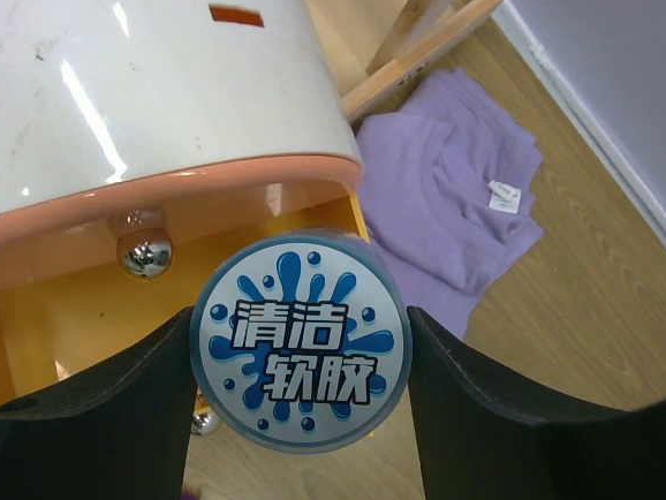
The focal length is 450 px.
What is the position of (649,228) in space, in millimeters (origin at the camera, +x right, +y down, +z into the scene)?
(350, -23, 504)

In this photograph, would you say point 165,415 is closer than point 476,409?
No

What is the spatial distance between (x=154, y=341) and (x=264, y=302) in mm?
30

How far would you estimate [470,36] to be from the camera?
0.481m

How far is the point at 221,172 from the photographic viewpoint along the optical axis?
0.508 feet

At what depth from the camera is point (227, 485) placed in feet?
1.217

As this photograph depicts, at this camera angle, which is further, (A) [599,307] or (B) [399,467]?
(A) [599,307]

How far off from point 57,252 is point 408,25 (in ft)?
0.997

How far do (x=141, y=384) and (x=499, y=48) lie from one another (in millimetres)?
514

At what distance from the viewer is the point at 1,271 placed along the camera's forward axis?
6.64 inches

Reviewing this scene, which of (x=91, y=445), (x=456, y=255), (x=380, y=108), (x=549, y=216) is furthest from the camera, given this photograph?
(x=549, y=216)

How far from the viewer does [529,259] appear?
463 millimetres

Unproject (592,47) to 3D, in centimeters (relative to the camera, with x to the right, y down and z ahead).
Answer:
(26.4, -20.5, 46.5)

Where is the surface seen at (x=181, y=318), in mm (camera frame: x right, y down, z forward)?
(-45, 20, 132)

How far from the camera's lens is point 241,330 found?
0.409 feet

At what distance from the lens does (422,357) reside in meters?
0.116

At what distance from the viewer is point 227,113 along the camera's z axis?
15.8 centimetres

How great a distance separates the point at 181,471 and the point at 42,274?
0.423 ft

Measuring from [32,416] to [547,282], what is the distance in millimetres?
481

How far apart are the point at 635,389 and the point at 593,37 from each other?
0.364 meters

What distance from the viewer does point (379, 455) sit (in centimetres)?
40.4

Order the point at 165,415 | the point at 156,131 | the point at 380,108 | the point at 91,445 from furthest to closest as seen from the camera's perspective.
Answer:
the point at 380,108 > the point at 156,131 > the point at 165,415 > the point at 91,445

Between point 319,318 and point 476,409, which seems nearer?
point 476,409
